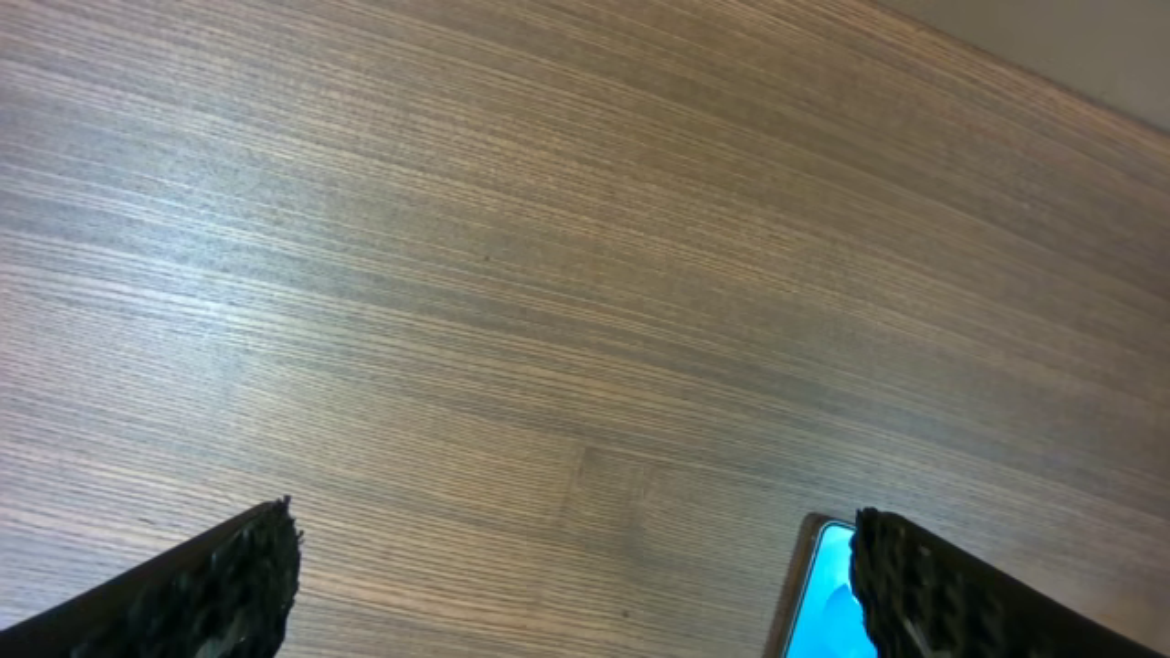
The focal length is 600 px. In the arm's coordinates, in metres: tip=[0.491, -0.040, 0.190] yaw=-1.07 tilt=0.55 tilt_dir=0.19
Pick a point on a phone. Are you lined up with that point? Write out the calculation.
Phone: at (818, 629)
Spot straight below the gripper: (508, 425)
Offset right in the image ≈ 0.166 m
Offset up in the image ≈ -0.110 m
Image right, in the arm's axes = (cos(yaw), sin(yaw)) = (cos(-1.07), sin(-1.07)) = (0.480, -0.877)
Image up, in the arm's axes = (-sin(yaw), cos(yaw)) = (0.877, 0.480)
Move = offset right × image right + offset up × image up = 0.166 × (0.480, -0.877) + (-0.110) × (0.877, 0.480) = (-0.017, -0.198) m
New position = tip + move = (0.491, -0.040) + (-0.017, -0.198) = (0.474, -0.238) m
Length of the move = √((-0.017)² + (-0.198)²) = 0.199 m
Lined up (within 0.02 m)? 0.199 ≥ 0.02, so no
